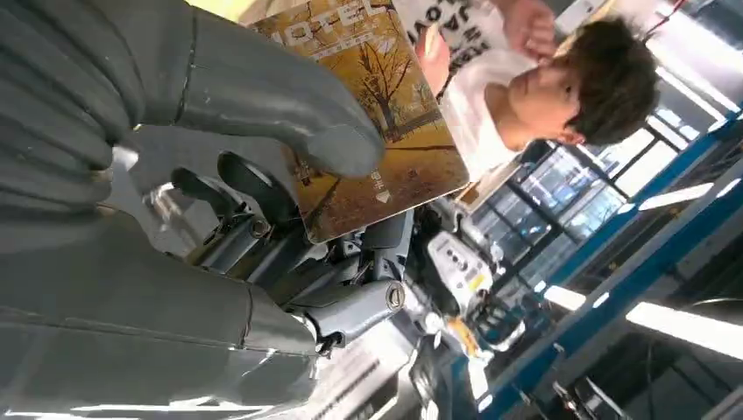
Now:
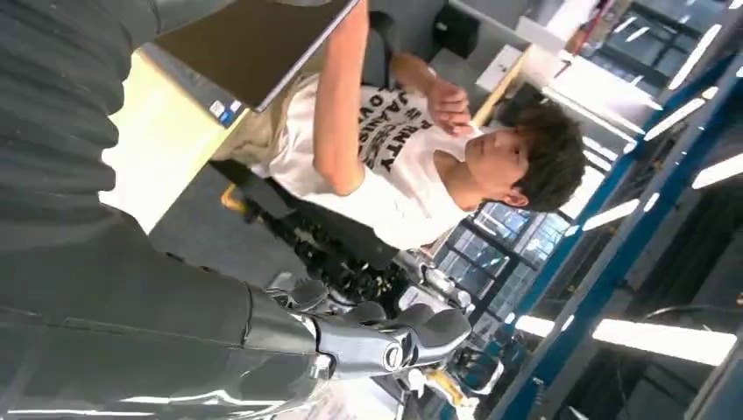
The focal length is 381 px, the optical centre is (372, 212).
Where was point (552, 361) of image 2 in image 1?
[576, 335]
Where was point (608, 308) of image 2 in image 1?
[649, 292]
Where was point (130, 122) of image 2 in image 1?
out of view
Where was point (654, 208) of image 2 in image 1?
[729, 195]
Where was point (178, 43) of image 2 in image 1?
out of view
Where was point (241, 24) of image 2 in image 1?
out of view
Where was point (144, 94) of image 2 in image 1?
out of view
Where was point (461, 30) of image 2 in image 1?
out of view
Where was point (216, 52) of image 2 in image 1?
out of view
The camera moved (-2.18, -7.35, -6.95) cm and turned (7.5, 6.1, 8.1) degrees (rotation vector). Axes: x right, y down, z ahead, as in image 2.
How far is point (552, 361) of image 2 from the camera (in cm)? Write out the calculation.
Same point in image 1: (576, 335)
Lens distortion: small
Corrected for the turn = (576, 335) rotated by (-7.5, -6.1, -8.1) degrees = (553, 357)
Shift in y = 357 - 361 = -4 px, too small to triangulate
Depth by eye ≈ 379.3 cm
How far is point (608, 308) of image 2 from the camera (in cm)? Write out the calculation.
Same point in image 1: (649, 292)
Lens distortion: small
Corrected for the turn = (649, 292) rotated by (-7.5, -6.1, -8.1) degrees = (609, 302)
Shift in y = 302 - 308 = -6 px, too small to triangulate
Depth by eye ≈ 388.4 cm
